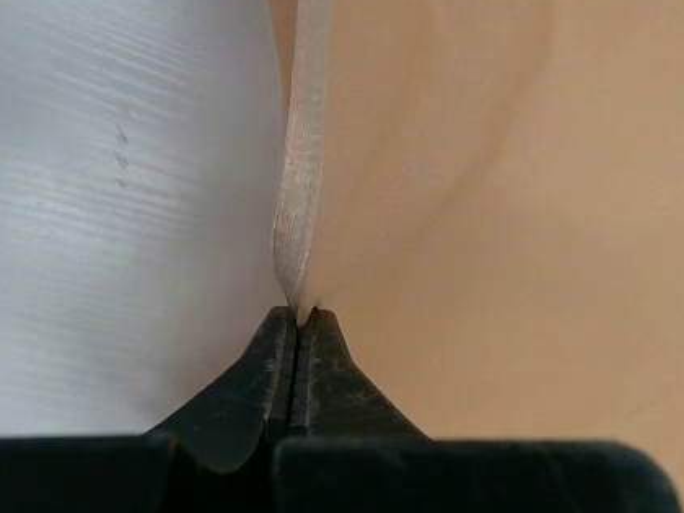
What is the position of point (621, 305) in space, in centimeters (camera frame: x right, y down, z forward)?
(10.5, 1.8, 24.0)

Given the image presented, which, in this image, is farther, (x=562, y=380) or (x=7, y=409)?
(x=562, y=380)

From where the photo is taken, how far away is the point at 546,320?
237 mm

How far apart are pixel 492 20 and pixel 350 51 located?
4.4 centimetres

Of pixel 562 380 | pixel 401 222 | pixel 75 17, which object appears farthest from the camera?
pixel 562 380

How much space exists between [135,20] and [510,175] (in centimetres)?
12.7

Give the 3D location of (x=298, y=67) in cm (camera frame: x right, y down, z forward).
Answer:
(-1.3, -5.7, 19.2)

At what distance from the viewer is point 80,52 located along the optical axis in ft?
0.604

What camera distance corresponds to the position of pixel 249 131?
7.86 inches

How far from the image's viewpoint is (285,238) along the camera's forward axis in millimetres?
211

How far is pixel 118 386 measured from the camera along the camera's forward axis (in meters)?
0.229

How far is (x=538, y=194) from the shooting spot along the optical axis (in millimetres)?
217

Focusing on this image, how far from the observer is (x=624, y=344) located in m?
0.247

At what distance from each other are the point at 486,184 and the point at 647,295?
0.082 m

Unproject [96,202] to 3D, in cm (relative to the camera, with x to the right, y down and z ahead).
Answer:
(-7.8, -1.7, 20.2)

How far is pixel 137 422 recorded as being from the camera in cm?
23.6

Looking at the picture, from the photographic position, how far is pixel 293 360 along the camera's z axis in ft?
0.355

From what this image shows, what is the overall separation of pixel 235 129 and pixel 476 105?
7.6 centimetres

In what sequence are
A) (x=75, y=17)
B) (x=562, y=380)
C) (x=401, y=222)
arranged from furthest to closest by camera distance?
(x=562, y=380) → (x=401, y=222) → (x=75, y=17)

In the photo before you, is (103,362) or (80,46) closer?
(80,46)

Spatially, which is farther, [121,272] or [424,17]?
[121,272]

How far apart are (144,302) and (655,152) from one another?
182 millimetres

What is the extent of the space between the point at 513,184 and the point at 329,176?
0.062 m
